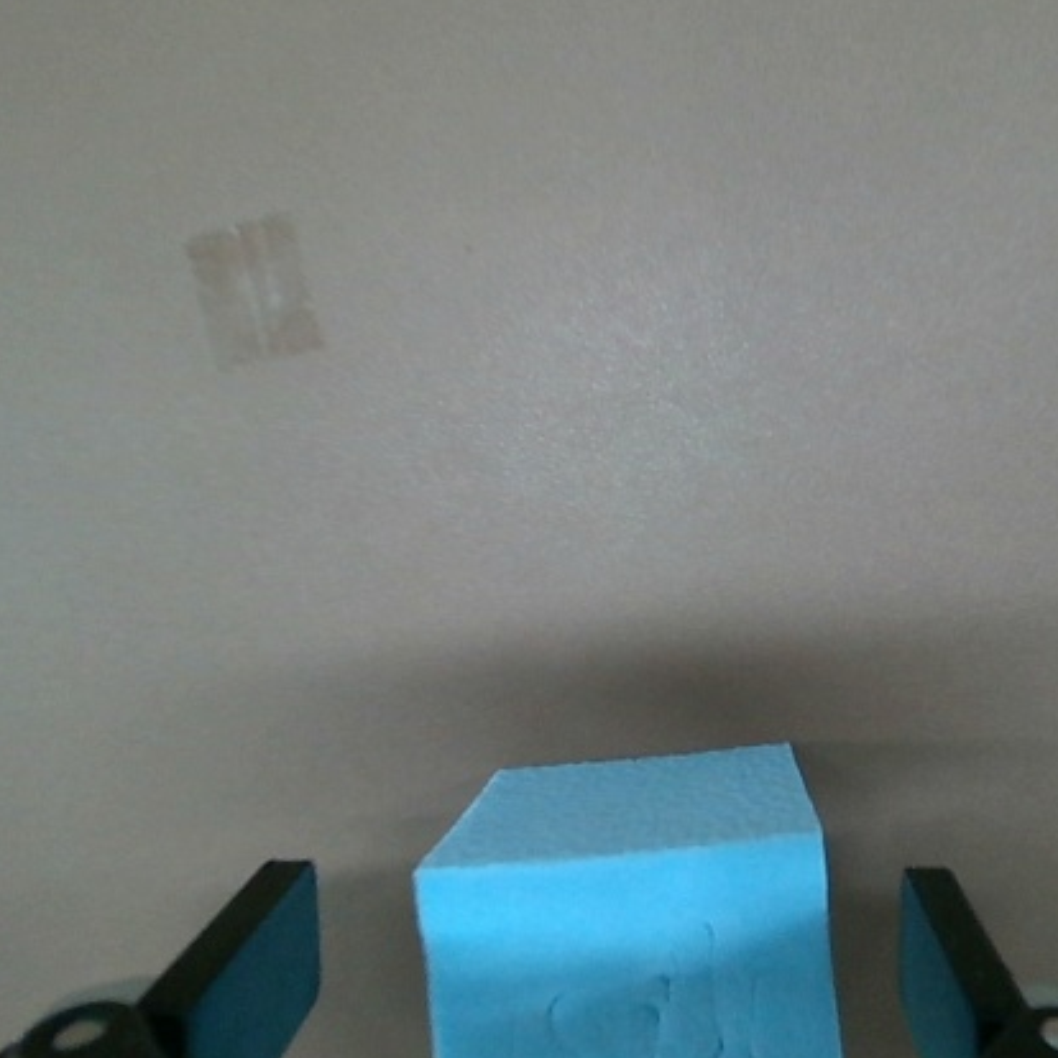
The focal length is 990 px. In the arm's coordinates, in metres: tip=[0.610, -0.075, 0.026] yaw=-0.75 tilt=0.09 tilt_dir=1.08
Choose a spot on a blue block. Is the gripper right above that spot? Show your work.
Blue block: at (629, 951)
Going straight down, the gripper lands at: (612, 886)
Gap right in the picture ≈ 0.006 m
Gap up in the picture ≈ 0.004 m
Picture right, in the arm's axes = (cos(yaw), sin(yaw)) = (cos(-0.75), sin(-0.75)) = (0.732, -0.682)
Picture up, in the arm's axes = (-sin(yaw), cos(yaw)) = (0.682, 0.732)
Move = gap right × picture right + gap up × picture up = 0.006 × (0.732, -0.682) + 0.004 × (0.682, 0.732) = (0.007, -0.001) m
Goal = tip + move = (0.610, -0.075) + (0.007, -0.001) = (0.617, -0.076) m
Distance to move = √(0.007² + (-0.001)²) = 0.007 m
Lined up (within 0.02 m)? 0.007 < 0.02, so yes
